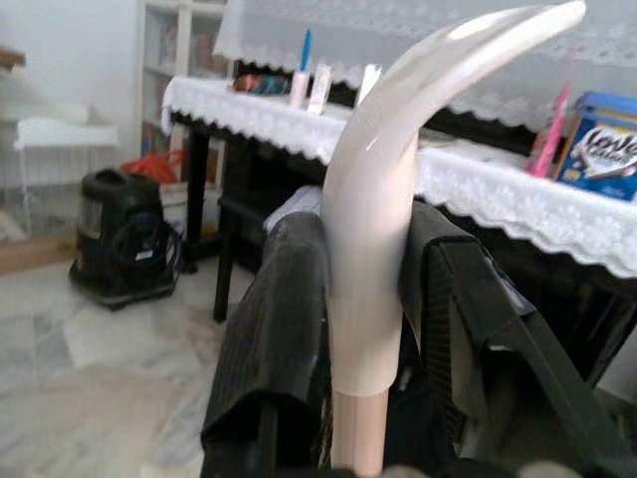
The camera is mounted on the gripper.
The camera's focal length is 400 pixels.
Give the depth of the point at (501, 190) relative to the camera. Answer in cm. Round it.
83 centimetres.
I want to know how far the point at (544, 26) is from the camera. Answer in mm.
61 millimetres.
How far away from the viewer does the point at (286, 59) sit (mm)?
1337 millimetres.
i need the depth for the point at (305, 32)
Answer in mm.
1284 millimetres.
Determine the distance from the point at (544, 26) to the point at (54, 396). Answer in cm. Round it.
122 centimetres.
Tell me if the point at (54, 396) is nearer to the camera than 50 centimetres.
No.
